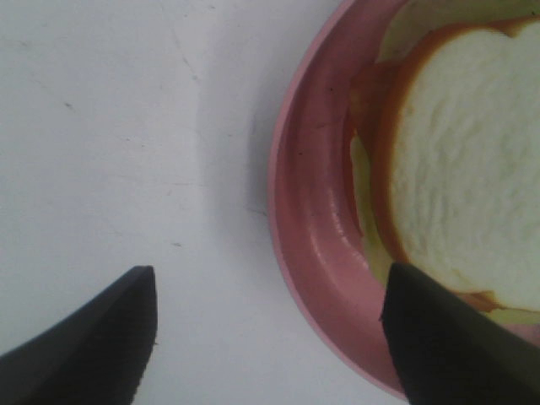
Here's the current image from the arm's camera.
Which one is more in the foreground, point (433, 148) or point (301, 106)?
A: point (433, 148)
B: point (301, 106)
Answer:
A
Please give distance of point (337, 118) from point (80, 100).
A: 4.6 inches
B: 7.0 inches
Answer:
A
What is the depth value of point (483, 162)?
A: 1.6 inches
B: 3.8 inches
C: 5.7 inches
D: 2.5 inches
Answer:
C
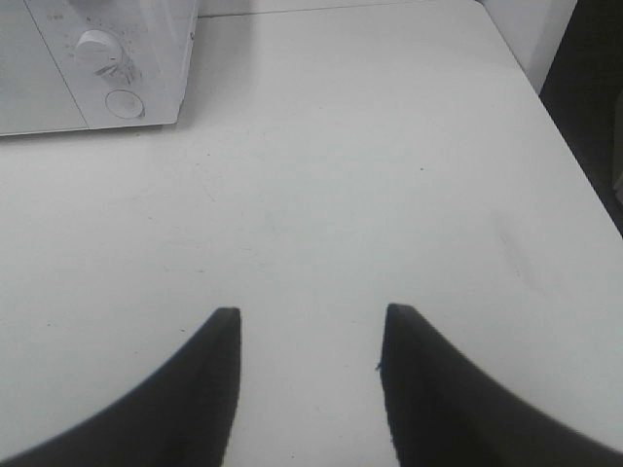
Which one is more in the foreground, point (401, 20) or point (52, 366)?
A: point (401, 20)
B: point (52, 366)
Answer:
B
Please give distance of point (52, 366) from point (21, 406).
A: 5.8 inches
B: 3.5 inches
C: 2.1 inches
D: 1.3 inches
Answer:
D
What is the depth value of point (457, 74)?
A: 23.3 inches
B: 39.1 inches
Answer:
A
